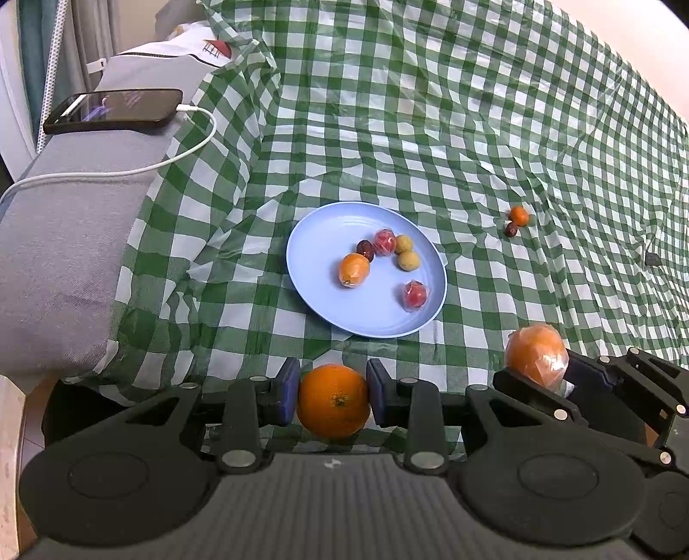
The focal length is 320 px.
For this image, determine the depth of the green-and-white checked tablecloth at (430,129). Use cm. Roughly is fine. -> 60 centimeters
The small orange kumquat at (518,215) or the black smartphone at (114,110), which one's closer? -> The black smartphone
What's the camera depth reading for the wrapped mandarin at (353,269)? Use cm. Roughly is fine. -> 36 centimeters
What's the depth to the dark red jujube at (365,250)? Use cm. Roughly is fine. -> 39 centimeters
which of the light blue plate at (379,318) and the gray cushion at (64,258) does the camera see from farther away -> The light blue plate
